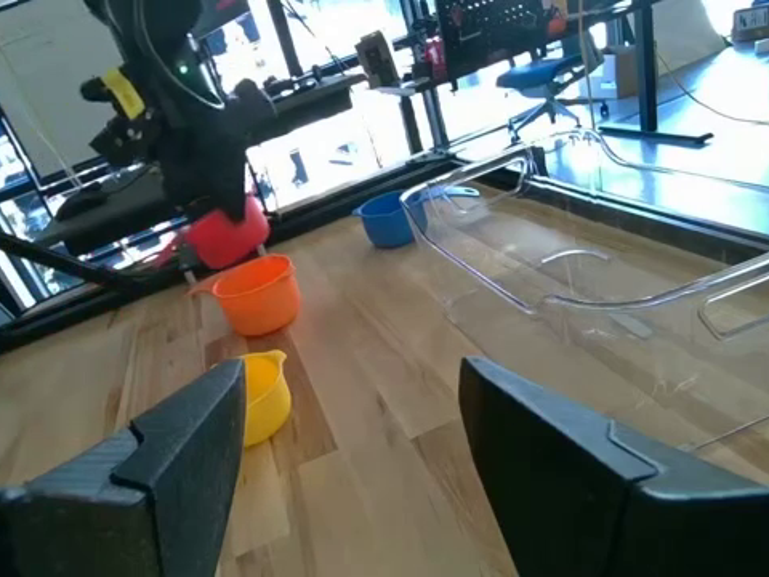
Query: What's the fingertip-to-target distance if the target is the yellow cup at pixel <269, 399> in cm?
Result: 26.8cm
